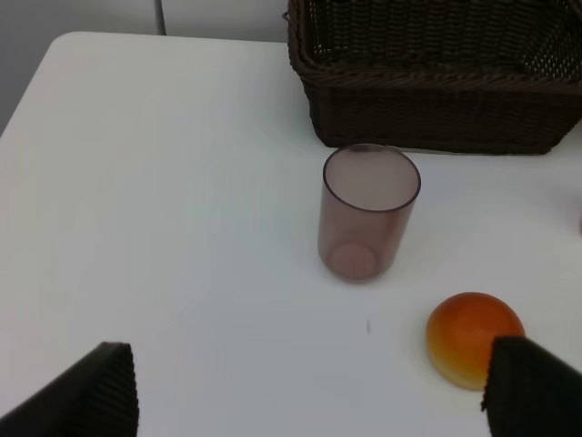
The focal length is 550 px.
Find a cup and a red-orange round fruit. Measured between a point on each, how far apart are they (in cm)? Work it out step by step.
Cup: pixel (370, 190), depth: about 44.0 cm
Red-orange round fruit: pixel (464, 325), depth: about 38.8 cm
Offset in the image plane: about 11.2 cm
Depth offset = 44.0 - 38.8 = 5.2 cm
Distance = sqrt(offset in the image plane^2 + depth offset^2) = sqrt(11.2^2 + 5.2^2) = 12.3 cm
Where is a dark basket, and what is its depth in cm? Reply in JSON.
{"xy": [466, 76], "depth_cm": 47.0}
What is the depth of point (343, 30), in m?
0.63
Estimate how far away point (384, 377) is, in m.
0.41
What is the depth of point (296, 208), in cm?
50.9
